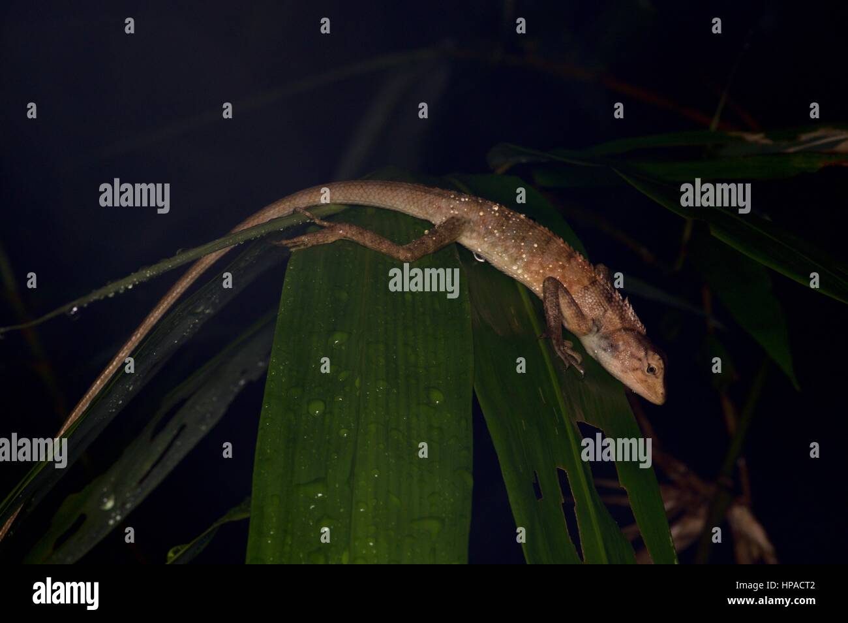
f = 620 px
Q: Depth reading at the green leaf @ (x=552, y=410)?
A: 0.175 m
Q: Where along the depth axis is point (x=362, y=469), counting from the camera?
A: 0.138 m
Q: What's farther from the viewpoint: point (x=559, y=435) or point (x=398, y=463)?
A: point (x=559, y=435)
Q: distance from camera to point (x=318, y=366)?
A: 0.151 m
